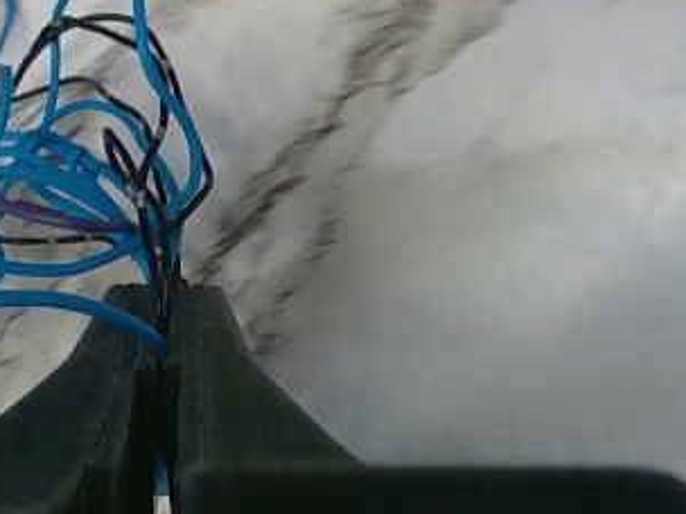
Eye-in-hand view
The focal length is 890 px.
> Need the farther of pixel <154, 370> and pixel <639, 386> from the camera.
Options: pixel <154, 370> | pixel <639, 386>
pixel <639, 386>
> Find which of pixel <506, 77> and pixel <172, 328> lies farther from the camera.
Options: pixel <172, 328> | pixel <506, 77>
pixel <506, 77>
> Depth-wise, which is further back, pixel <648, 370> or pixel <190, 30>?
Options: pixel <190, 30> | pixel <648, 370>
pixel <190, 30>
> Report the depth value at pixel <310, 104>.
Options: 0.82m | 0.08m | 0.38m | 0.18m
0.18m
